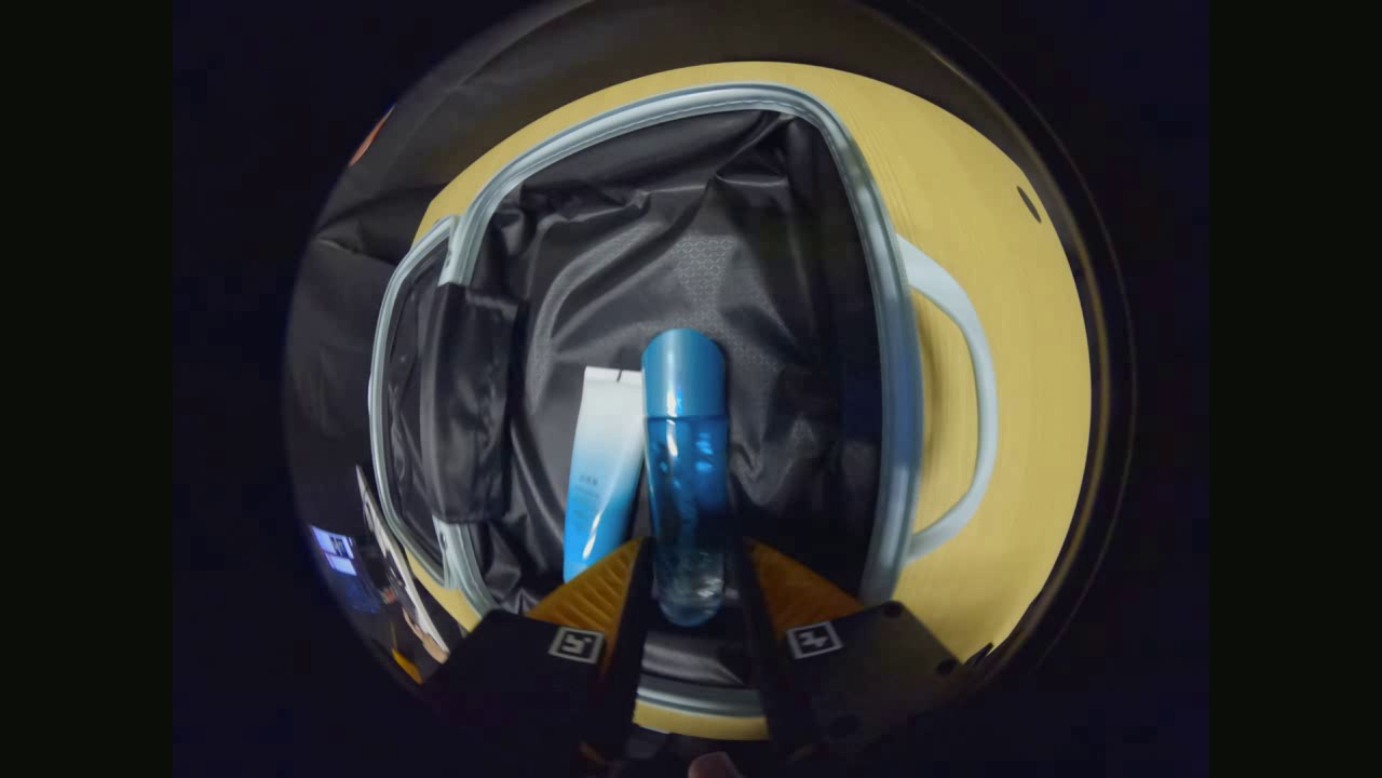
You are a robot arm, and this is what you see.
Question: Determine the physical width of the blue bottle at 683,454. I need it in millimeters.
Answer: 34 mm, roughly.

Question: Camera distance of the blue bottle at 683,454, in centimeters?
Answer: It's 13.9 cm away.

